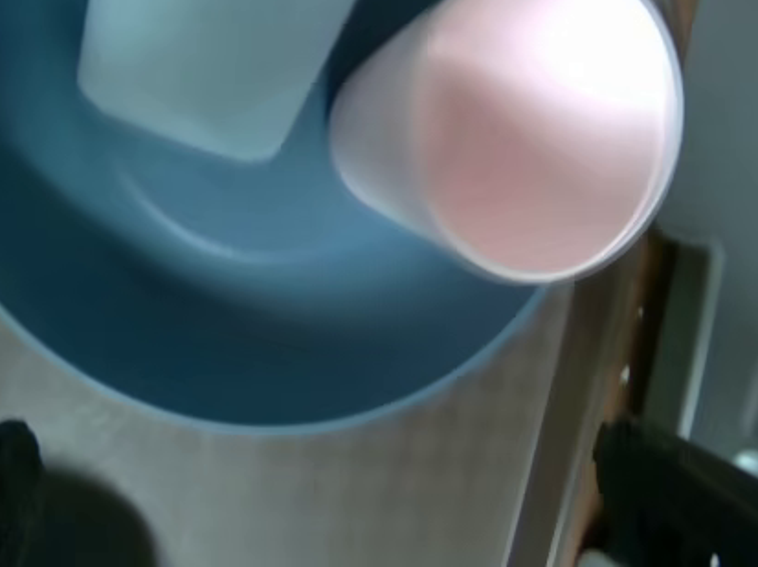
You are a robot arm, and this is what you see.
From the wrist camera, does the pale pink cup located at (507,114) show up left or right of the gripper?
Right
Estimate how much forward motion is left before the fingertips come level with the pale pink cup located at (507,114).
~7 centimetres
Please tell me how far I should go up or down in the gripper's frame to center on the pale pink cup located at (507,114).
Up by 4 centimetres
